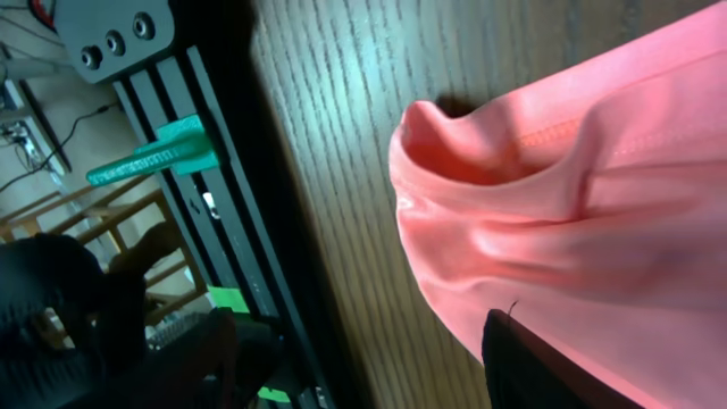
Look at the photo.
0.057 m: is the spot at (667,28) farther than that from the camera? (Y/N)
Y.
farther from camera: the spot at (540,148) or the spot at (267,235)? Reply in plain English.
The spot at (267,235) is more distant.
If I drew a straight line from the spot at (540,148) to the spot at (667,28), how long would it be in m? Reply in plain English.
My estimate is 0.041 m.
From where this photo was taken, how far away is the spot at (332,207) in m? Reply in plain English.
I'd say 0.163 m.
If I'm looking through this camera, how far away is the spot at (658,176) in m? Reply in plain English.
I'd estimate 0.104 m.
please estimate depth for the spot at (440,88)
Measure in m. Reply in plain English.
Roughly 0.122 m.
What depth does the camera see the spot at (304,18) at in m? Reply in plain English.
Close to 0.133 m.
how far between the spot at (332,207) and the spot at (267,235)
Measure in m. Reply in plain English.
approx 0.031 m
